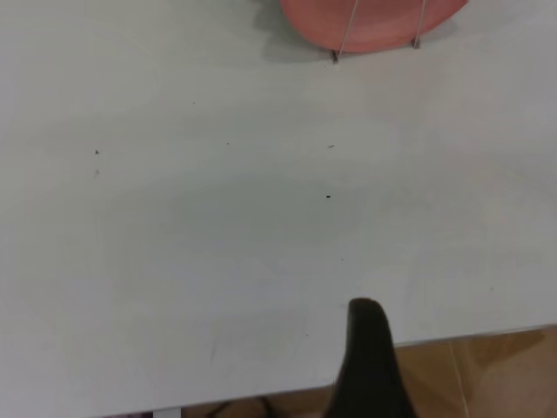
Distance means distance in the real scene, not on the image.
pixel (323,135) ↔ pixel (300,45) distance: 11 centimeters.
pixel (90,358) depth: 42 centimeters.
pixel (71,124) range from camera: 51 centimeters.
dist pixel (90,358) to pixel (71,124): 22 centimeters.
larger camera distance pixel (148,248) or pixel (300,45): Pixel (300,45).
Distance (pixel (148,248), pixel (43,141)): 15 centimeters.
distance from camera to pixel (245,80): 53 centimeters.
